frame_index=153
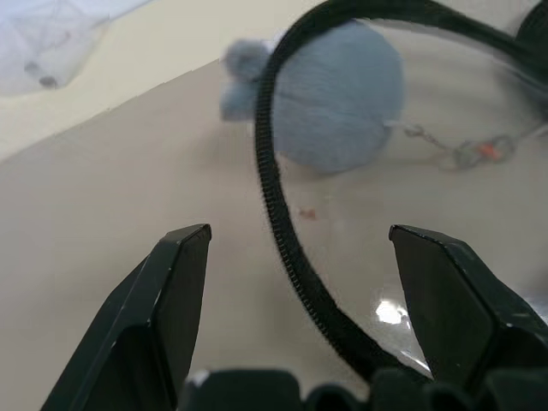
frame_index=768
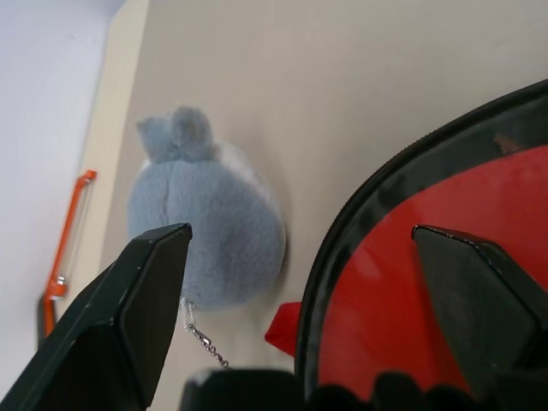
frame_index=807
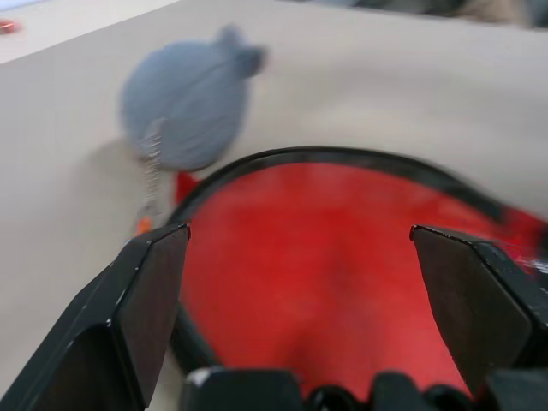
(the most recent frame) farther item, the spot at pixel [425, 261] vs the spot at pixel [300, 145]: spot at pixel [300, 145]
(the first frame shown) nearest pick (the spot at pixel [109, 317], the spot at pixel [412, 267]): spot at pixel [109, 317]
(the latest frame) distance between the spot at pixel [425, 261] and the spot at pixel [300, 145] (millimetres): 157
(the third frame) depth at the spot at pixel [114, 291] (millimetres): 63
